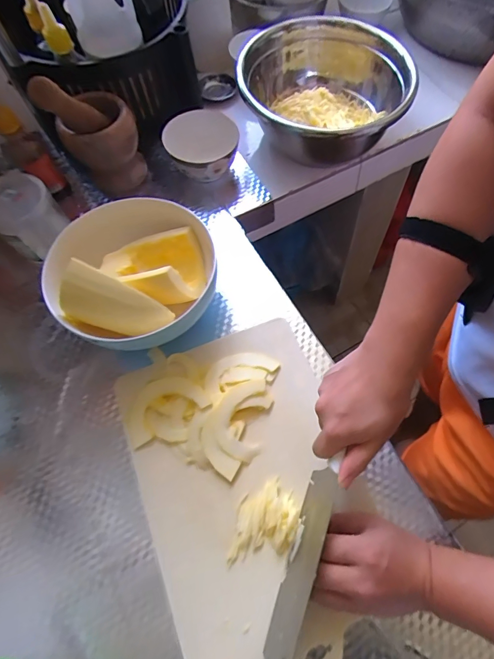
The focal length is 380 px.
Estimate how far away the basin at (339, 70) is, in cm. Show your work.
Edges: (237, 87), (418, 87)
Real span ~ 29.1 cm
Span in pixels = 418 - 237 = 181 px
Depth = focal length * real span / span in pixels = 380 * 29.1 / 181 = 61.1 cm
